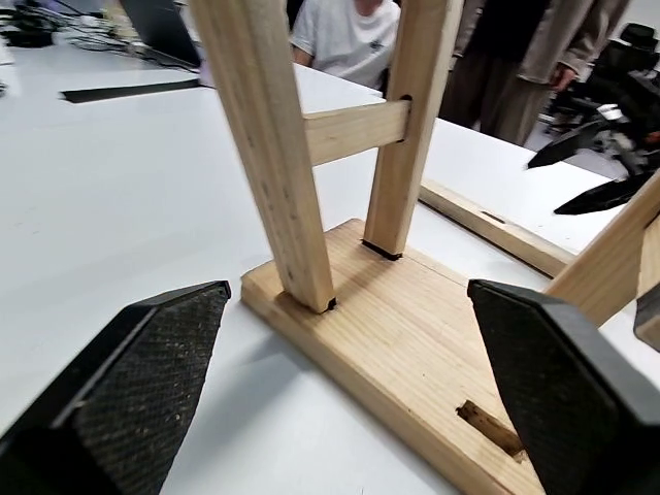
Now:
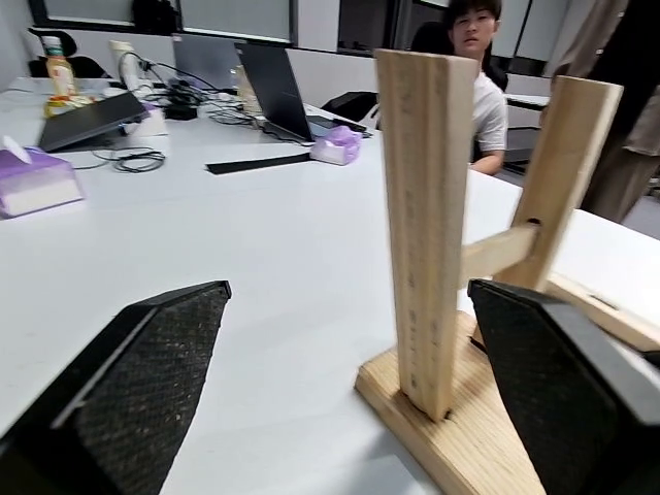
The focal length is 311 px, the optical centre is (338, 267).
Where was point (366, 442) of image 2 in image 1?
[251, 346]
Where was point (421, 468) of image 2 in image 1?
[308, 360]
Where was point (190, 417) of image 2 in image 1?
on the gripper
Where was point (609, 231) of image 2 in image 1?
[501, 147]
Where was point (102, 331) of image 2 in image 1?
on the gripper
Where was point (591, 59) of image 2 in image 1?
out of view
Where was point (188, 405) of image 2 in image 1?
on the gripper
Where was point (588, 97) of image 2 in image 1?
out of view
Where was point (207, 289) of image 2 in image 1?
on the gripper
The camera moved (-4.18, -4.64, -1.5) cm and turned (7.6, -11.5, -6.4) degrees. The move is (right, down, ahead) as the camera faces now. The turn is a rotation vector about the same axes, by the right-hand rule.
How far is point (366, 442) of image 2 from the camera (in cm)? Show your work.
In image 1: (251, 346)
Lens distortion: small
Corrected for the turn = (251, 346) rotated by (-7.6, 11.5, 6.4) degrees = (303, 381)
Parallax in x = 303 − 366 = -63 px
Pixels from centre = 303 − 338 = -35 px
Depth = (focal length × move right − pixels from centre × move ahead) / parallax = (311 × (-4.18) − (-35) × (-1.5)) / (-63) = (-1299.98 − 52.5) / (-63) = -1352.48 / (-63) = 21.5 cm
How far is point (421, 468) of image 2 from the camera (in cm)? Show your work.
In image 1: (308, 360)
Lens distortion: small
Corrected for the turn = (308, 360) rotated by (-7.6, 11.5, 6.4) degrees = (358, 406)
Parallax in x = 358 − 421 = -63 px
Pixels from centre = 358 − 338 = 20 px
Depth = (focal length × move right − pixels from centre × move ahead) / parallax = (311 × (-4.18) − 20 × (-1.5)) / (-63) = (-1299.98 − (-30)) / (-63) = -1269.98 / (-63) = 20.2 cm
